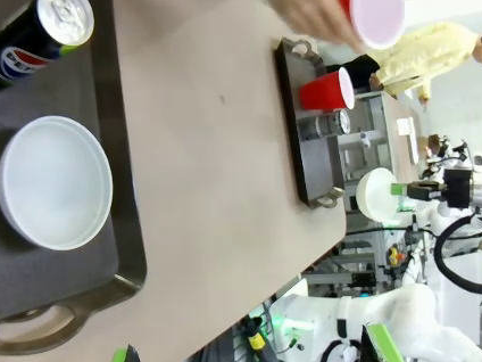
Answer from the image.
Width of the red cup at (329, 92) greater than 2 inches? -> Yes
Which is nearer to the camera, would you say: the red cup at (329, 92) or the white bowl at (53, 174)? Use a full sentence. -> Between the red cup at (329, 92) and the white bowl at (53, 174), the one closer to the camera is the white bowl.
